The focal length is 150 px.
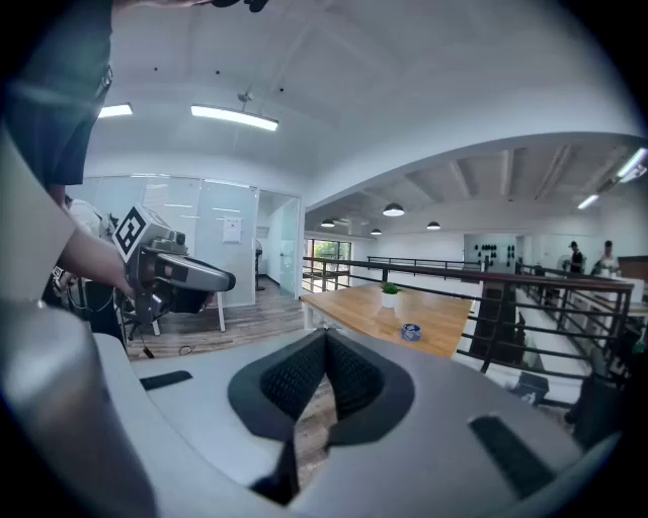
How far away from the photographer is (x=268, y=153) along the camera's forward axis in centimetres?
285.1

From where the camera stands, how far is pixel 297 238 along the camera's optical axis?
3397 millimetres

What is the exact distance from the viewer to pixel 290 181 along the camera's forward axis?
319.8 centimetres

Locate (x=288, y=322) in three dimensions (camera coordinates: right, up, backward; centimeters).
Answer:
(-60.3, -104.3, -226.6)

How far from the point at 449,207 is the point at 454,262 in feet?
7.474

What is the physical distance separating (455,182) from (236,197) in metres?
6.075

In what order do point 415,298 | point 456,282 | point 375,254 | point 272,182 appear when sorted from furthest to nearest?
1. point 375,254
2. point 456,282
3. point 272,182
4. point 415,298

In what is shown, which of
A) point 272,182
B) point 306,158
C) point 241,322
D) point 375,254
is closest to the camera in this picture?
point 241,322

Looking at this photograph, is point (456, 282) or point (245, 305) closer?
point (245, 305)

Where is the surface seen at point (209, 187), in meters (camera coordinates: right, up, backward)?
(-2.179, 1.280, -2.292)

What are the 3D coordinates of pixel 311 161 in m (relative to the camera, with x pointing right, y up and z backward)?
(-0.372, 2.375, -3.447)

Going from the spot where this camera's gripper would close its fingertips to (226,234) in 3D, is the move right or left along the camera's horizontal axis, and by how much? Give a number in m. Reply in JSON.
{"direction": "left", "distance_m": 1.867}

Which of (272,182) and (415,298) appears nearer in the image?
(415,298)

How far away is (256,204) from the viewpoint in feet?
9.349

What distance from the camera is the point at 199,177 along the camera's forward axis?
215.6cm

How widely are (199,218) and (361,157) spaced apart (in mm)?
2959

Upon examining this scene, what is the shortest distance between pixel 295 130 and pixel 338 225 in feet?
14.656

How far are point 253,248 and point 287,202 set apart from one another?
1.530 meters

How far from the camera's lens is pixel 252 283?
2879mm

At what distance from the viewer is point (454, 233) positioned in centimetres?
531.9

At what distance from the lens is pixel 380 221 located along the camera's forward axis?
24.931ft

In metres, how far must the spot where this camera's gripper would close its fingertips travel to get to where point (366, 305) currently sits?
0.973

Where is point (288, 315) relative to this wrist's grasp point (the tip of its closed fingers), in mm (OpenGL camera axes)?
(-667, -987, -2449)

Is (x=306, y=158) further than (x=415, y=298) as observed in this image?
Yes

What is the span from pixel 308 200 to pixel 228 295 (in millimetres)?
2669

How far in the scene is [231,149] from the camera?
238.6 cm

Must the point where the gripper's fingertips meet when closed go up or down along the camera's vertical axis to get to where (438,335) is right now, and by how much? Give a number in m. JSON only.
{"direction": "down", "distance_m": 0.308}
